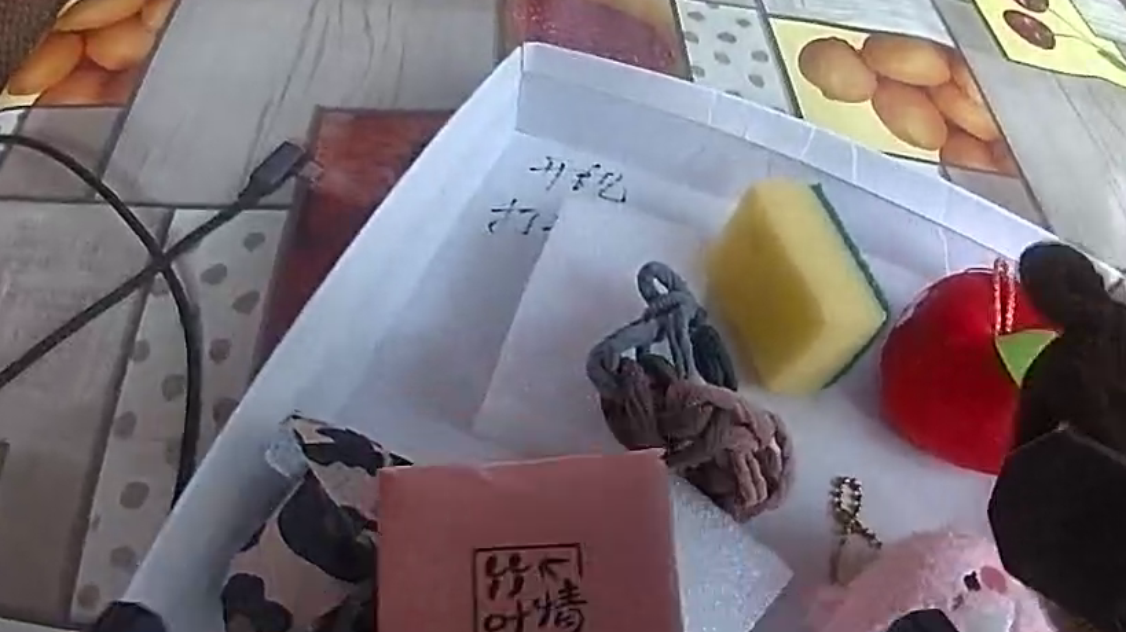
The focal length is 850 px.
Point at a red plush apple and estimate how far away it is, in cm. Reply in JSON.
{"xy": [952, 359], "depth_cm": 23.0}
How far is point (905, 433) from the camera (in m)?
0.25
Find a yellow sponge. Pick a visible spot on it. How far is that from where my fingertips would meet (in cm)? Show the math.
Where the fingertips would meet: at (523, 607), depth ~ 13.1 cm
Yellow sponge: at (792, 290), depth ~ 24.1 cm
Ahead = object depth - fingertip depth = 24.1 - 13.1 = 11.0 cm
Right of the fingertips ~ 7.9 cm
Down from the fingertips ~ -6.3 cm
Total distance = sqrt(ahead**2 + right**2 + down**2) = sqrt(11.0**2 + 7.9**2 + (-6.3)**2) = 14.9 cm
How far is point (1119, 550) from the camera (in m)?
0.08
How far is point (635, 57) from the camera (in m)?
0.36
